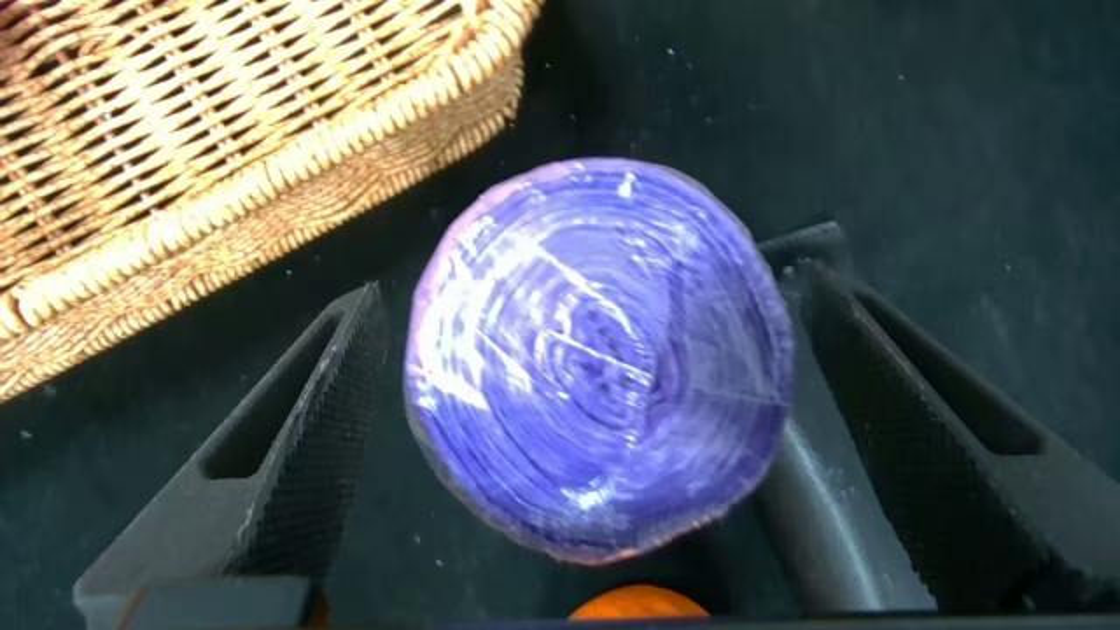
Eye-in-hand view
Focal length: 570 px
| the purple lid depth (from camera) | 85 mm |
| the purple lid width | 63 mm |
